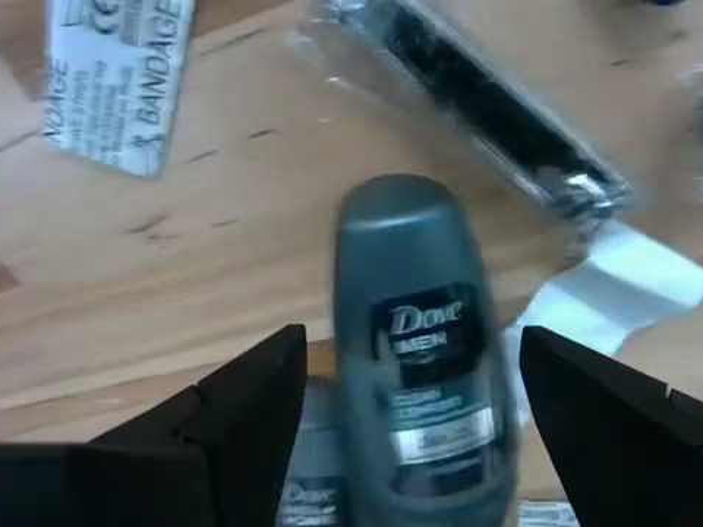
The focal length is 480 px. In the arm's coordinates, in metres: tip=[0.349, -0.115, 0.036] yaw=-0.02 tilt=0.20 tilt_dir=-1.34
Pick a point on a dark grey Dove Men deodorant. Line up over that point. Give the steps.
Dark grey Dove Men deodorant: at (412, 353)
Going straight down, the gripper lands at: (411, 350)
Error right in the image ≈ 0.000 m
Error up in the image ≈ 0.000 m
Image right, in the arm's axes = (cos(yaw), sin(yaw)) = (cos(-0.02), sin(-0.02)) = (1.000, -0.020)
Image up, in the arm's axes = (-sin(yaw), cos(yaw)) = (0.020, 1.000)
Move = error right × image right + error up × image up = 0.000 × (1.000, -0.020) + 0.000 × (0.020, 1.000) = (0.000, 0.000) m
Goal = tip + move = (0.349, -0.115) + (0.000, 0.000) = (0.349, -0.115) m
Length of the move = √(0.000² + 0.000²) = 0.000 m
Lined up already (within 0.02 m)? 0.000 < 0.02, so yes
